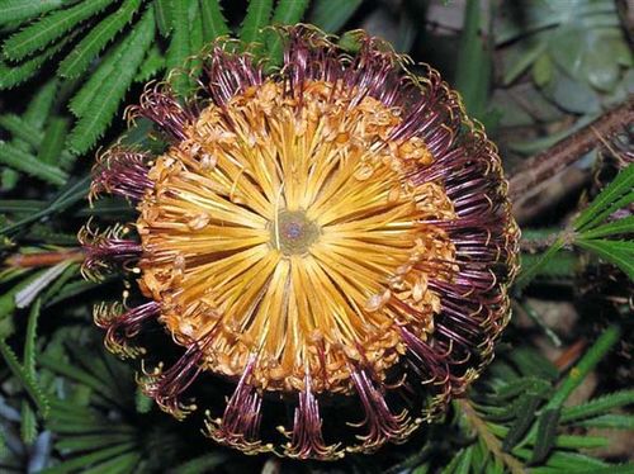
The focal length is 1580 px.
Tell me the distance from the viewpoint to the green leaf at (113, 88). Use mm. about 274 mm
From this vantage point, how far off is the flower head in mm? about 257 mm
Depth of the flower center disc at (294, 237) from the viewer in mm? about 256 mm
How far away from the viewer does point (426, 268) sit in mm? about 251 mm
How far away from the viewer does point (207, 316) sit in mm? about 250 mm
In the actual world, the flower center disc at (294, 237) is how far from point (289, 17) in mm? about 43 mm
